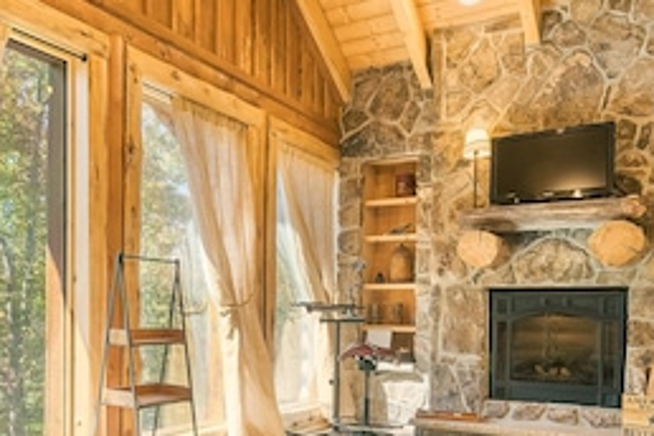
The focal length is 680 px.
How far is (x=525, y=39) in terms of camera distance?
5.60 metres

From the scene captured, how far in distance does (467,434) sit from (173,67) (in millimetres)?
3316

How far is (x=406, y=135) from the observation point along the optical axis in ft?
19.9

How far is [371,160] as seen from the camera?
6.19 meters

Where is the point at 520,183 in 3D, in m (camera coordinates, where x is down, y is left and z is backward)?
(-0.21, -1.35, -5.32)

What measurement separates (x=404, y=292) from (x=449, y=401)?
3.77 feet

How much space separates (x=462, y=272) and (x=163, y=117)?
8.64ft

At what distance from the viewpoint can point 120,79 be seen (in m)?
3.71

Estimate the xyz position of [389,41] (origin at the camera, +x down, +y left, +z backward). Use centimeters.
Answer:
(-141, -45, -601)

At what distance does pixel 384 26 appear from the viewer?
5.91 m

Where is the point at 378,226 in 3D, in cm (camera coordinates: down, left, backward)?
(12, -42, -643)

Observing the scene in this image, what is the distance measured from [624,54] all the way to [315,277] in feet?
8.86

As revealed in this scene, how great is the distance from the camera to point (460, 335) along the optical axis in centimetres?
547

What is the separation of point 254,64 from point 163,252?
1.63 metres

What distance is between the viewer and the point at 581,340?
5272mm

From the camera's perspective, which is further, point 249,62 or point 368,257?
point 368,257

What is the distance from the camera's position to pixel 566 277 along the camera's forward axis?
5.28 metres

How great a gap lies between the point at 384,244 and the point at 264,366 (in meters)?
2.07

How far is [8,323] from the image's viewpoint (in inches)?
121
